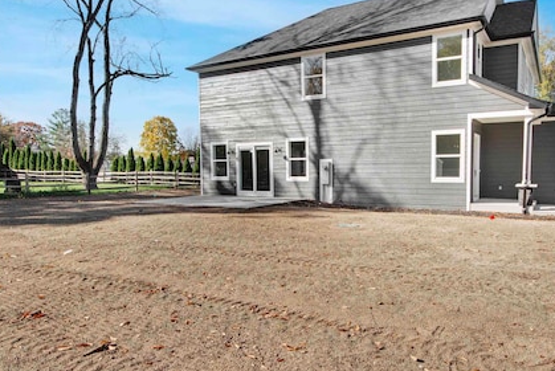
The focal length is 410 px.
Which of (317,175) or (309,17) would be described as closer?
(317,175)

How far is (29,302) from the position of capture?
4.80 meters

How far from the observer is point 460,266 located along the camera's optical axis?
18.0 ft

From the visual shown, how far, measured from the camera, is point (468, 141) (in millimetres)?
11442

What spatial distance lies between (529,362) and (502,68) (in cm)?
1273

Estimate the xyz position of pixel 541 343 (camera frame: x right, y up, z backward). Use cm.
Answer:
(218, -131, -311)

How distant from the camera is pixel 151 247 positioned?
24.2 ft

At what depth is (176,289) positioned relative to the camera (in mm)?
5042

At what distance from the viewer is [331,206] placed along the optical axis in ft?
45.8

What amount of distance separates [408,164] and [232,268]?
337 inches

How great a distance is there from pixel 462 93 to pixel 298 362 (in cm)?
1071

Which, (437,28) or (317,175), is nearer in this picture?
(437,28)

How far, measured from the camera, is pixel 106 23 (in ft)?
83.1

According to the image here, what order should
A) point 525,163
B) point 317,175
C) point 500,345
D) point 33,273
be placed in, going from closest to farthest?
point 500,345 → point 33,273 → point 525,163 → point 317,175

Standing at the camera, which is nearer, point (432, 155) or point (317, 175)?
point (432, 155)

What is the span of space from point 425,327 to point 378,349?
621 millimetres

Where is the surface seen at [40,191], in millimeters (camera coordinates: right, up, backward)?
(-11110, -311, -21189)

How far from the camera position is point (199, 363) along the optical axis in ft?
10.4

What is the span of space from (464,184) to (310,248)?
690 centimetres

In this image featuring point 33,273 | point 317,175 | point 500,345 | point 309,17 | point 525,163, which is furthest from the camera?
point 309,17

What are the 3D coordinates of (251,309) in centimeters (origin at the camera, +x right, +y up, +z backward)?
(-26, -128, -427)

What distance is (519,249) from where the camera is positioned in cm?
638

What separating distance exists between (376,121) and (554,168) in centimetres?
605
